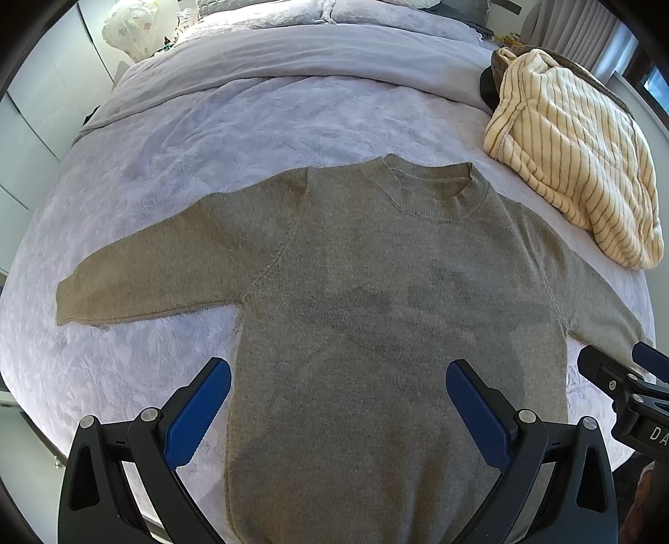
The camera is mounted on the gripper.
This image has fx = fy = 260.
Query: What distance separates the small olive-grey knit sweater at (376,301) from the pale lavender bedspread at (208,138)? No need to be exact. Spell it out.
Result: thirty-eight centimetres
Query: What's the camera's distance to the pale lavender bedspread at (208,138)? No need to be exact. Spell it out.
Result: thirty-six centimetres
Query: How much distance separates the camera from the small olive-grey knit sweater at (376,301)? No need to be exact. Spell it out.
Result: twenty-five centimetres
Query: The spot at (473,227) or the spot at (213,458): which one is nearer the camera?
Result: the spot at (213,458)
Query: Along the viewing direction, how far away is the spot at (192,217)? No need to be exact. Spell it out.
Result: twenty-nine centimetres
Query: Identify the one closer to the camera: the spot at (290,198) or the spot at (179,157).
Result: the spot at (290,198)
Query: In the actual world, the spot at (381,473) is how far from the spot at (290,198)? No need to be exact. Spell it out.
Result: thirty centimetres
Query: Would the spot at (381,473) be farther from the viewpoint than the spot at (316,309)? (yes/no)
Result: no
